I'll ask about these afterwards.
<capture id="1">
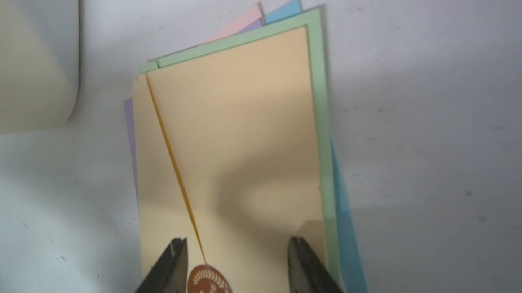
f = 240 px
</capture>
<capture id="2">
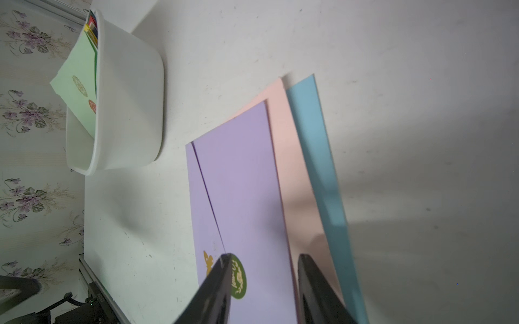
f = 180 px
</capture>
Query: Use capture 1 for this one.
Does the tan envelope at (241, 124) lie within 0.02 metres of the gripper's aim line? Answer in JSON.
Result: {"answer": false}
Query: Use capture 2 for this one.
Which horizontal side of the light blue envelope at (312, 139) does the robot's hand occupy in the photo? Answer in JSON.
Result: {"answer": "left"}
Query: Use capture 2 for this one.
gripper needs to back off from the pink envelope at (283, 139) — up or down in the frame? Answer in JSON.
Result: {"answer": "down"}
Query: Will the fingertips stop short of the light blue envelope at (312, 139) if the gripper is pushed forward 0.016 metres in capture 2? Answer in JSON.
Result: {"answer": true}
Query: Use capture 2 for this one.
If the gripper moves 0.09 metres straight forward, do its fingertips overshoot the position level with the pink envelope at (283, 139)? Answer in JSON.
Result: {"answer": true}
